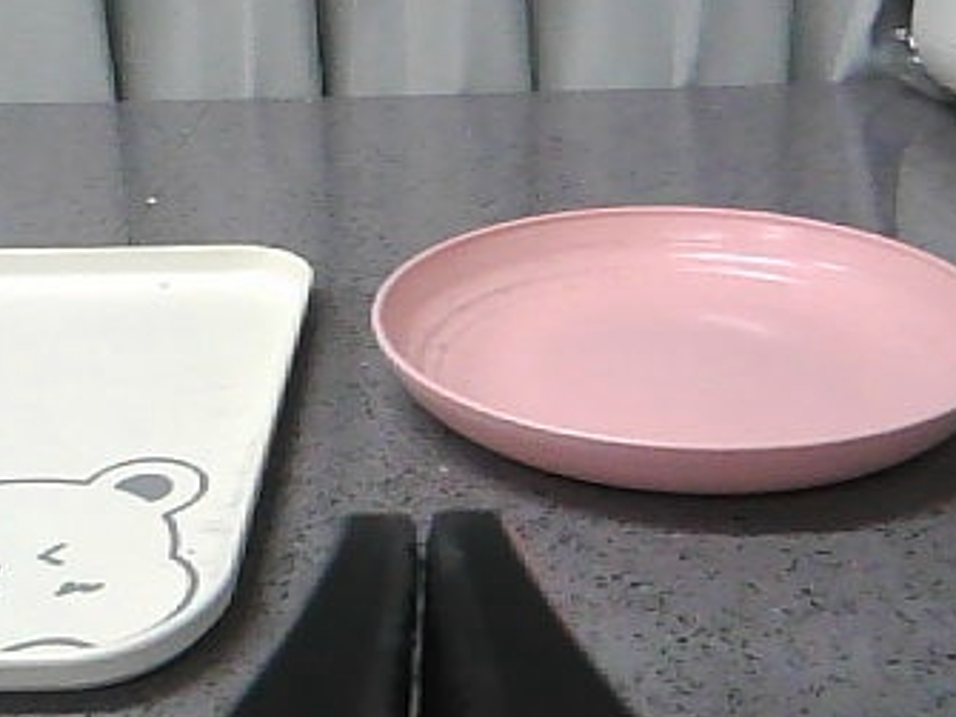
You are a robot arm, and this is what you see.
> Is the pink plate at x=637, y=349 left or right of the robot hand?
right
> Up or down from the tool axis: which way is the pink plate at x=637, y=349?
down
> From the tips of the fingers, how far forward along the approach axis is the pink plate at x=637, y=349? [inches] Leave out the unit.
12.9
